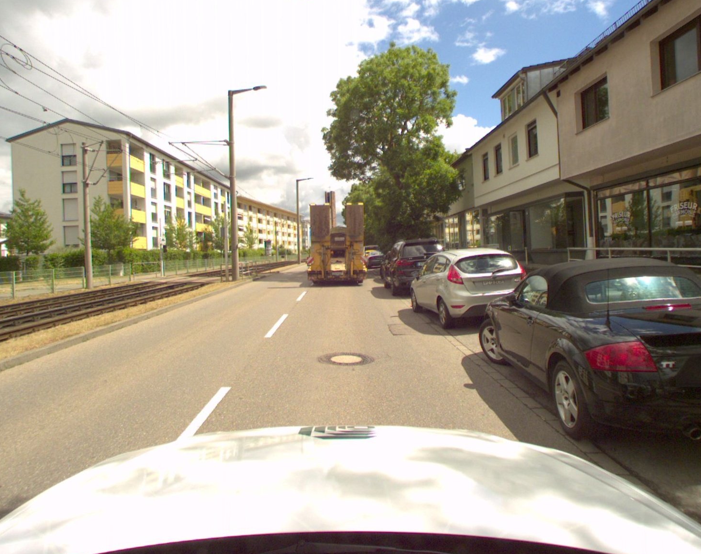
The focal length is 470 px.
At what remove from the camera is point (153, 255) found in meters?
43.7

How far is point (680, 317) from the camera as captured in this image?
348cm

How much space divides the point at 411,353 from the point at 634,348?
378 cm

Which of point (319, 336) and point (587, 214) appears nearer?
point (319, 336)

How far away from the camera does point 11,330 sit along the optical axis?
36.0 feet

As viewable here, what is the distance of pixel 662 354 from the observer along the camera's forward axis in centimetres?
335

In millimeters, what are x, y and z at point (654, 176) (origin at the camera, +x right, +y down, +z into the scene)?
(7785, -2574, 12225)

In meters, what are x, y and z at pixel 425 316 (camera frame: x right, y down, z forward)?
(1.66, 0.86, 10.67)

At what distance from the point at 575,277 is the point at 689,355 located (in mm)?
1238

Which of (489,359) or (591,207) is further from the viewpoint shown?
(591,207)

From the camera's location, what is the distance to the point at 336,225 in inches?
1208

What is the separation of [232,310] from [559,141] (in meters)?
12.0

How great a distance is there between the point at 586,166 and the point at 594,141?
0.79 meters

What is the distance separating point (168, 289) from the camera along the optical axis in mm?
22048

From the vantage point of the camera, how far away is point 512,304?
5392 millimetres

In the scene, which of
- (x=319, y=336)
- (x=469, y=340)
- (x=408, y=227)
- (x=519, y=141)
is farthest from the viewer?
(x=408, y=227)

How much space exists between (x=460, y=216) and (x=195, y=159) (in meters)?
17.4

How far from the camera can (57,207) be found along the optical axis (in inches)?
1772

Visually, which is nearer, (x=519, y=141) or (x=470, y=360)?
(x=470, y=360)

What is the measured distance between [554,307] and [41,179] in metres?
53.0

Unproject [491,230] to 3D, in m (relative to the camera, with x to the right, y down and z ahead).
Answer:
(7.74, -2.56, 26.09)

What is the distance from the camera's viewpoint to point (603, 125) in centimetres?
1318

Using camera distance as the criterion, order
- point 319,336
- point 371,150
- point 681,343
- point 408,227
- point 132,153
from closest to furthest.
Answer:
point 681,343
point 319,336
point 371,150
point 408,227
point 132,153
